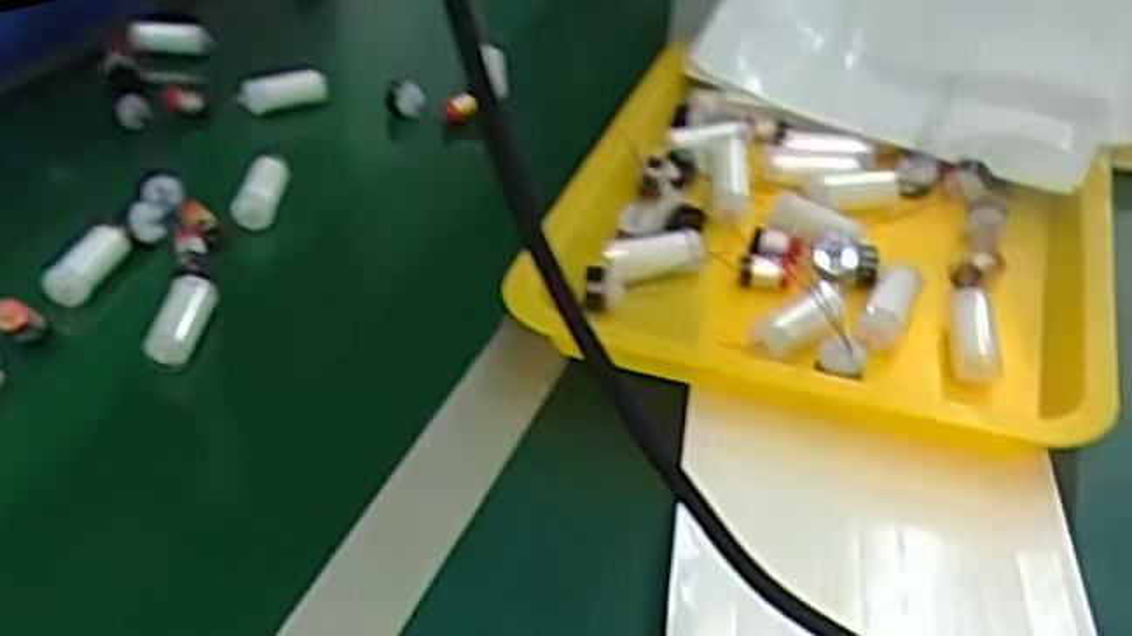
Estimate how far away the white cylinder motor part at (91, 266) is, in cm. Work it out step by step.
Endpoints: (123, 228), (51, 301)
Physical size ~ 5.3 cm
Size in the image = sqrt((123 - 51)**2 + (301 - 228)**2) = 103 px
Focal length ~ 1200 px
Depth = focal length * physical size / size in the image = 1200 * 5.3 / 103 = 61.7 cm
